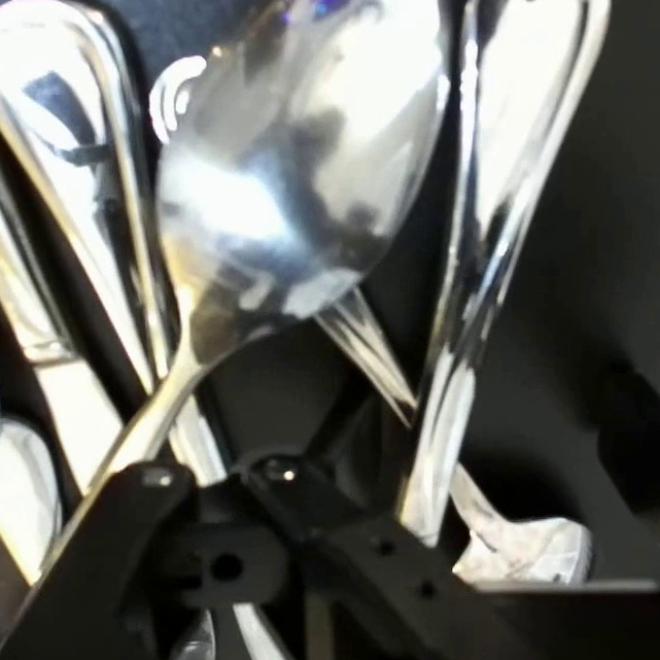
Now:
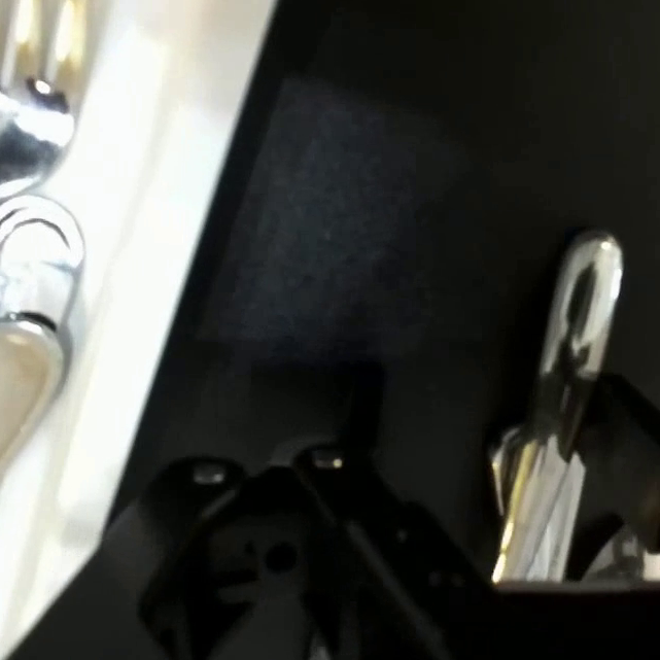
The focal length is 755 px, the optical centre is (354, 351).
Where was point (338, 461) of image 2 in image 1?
on the gripper
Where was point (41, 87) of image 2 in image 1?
out of view
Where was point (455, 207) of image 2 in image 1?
out of view
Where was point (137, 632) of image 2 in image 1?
on the gripper
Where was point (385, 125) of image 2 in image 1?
out of view
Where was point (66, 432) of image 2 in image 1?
out of view
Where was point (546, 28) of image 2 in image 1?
out of view
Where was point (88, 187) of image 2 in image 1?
out of view
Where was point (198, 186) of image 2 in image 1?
out of view
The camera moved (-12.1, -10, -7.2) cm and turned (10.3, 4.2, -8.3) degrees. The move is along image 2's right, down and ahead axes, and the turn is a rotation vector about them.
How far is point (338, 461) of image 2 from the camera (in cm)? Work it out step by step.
In image 1: it moves with the camera, so can't triangulate
Depth by eye: about 12.5 cm
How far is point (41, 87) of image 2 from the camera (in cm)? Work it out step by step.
In image 1: out of view, so can't triangulate
Depth by eye: about 13.4 cm
